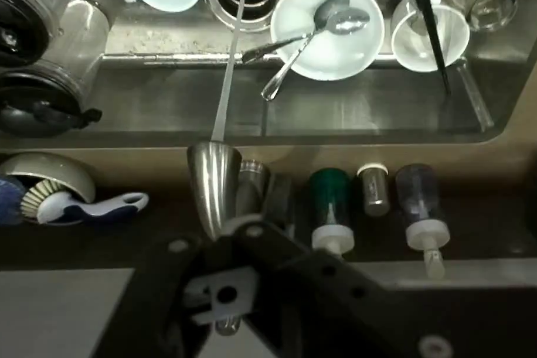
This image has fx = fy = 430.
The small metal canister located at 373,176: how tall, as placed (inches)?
2.6
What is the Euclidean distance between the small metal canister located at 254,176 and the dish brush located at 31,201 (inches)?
11.9
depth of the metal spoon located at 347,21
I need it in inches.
23.6
